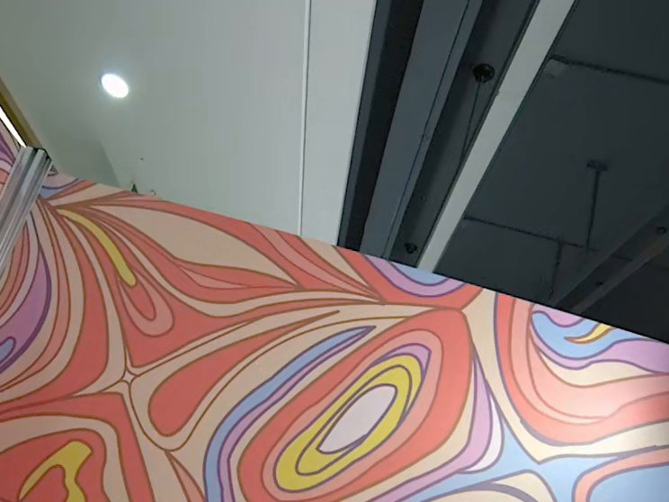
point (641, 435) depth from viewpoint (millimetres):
810
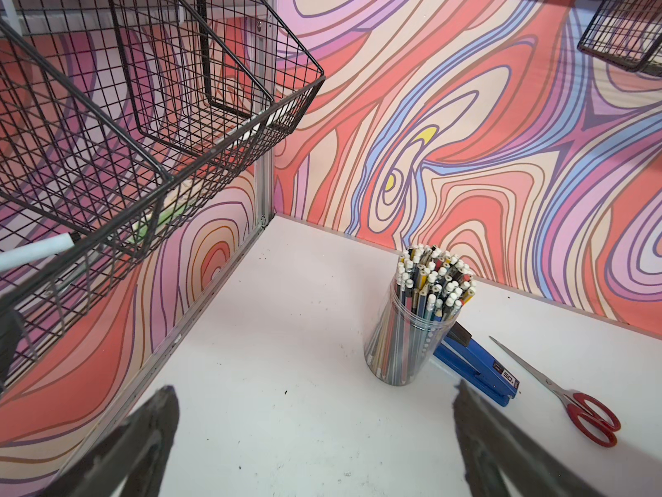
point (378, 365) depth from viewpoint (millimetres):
406
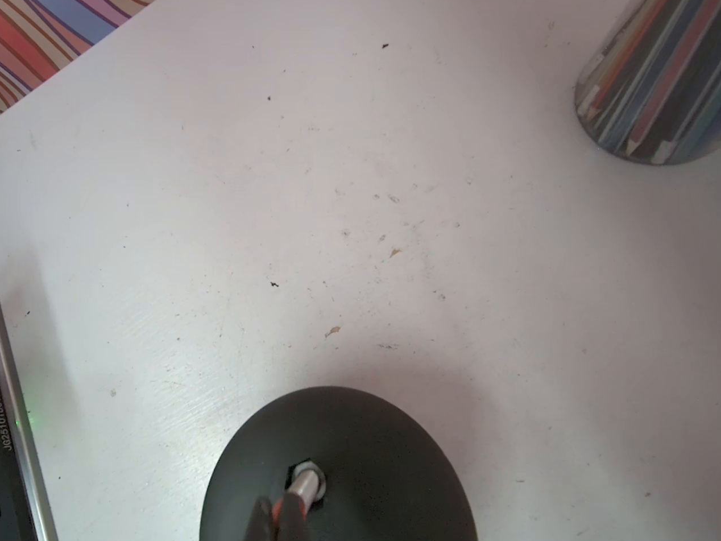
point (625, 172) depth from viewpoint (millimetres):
280
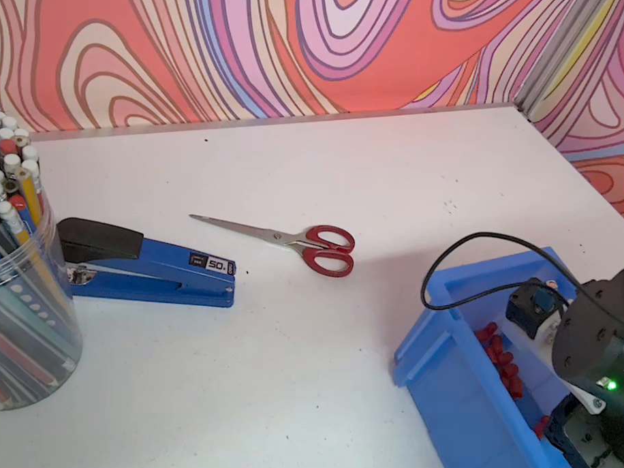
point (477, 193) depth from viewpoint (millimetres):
648
